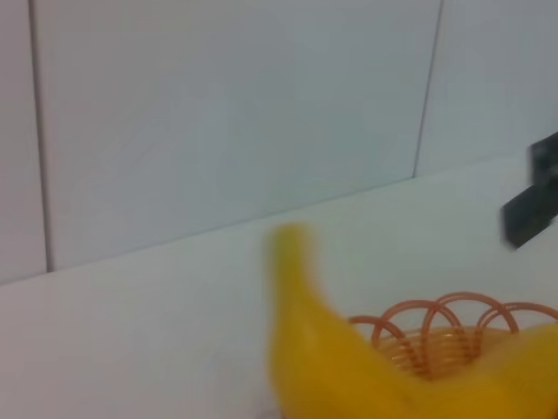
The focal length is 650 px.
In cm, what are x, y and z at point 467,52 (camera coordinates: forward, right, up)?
(65.7, 18.9, 15.8)

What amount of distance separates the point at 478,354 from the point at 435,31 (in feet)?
1.232

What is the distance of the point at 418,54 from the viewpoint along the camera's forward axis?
0.604m

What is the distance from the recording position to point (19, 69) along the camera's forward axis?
1.202ft

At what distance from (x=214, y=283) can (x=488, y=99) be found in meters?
0.432

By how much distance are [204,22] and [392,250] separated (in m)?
0.217

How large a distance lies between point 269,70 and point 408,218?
18.2cm

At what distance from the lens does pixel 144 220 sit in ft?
1.500

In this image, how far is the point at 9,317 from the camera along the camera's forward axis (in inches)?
14.71

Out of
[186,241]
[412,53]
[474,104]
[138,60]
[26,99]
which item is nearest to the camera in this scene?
[26,99]

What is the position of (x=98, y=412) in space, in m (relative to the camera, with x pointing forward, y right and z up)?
(0.303, -0.084, -0.094)

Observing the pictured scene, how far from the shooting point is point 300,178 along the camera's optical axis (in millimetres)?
552

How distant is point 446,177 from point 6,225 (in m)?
0.452

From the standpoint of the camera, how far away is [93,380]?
0.324 meters

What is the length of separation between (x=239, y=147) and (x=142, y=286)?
0.447 feet

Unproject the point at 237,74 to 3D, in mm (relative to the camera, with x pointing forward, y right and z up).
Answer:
(469, -30, 97)

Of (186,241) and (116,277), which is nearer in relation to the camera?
(116,277)

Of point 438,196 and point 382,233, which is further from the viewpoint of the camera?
point 438,196

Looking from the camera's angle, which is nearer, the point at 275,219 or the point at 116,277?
the point at 116,277

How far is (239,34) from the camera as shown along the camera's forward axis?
459 mm

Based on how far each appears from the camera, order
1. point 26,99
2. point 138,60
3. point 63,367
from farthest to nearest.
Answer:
point 138,60
point 26,99
point 63,367

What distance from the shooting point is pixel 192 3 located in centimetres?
42.6

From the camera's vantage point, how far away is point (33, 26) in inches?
14.35
